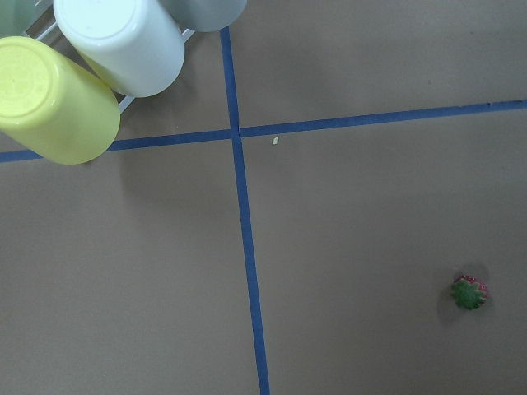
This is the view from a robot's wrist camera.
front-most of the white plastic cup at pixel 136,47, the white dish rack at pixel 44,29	The white plastic cup
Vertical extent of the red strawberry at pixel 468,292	2.4 cm
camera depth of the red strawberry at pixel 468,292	36.5 cm
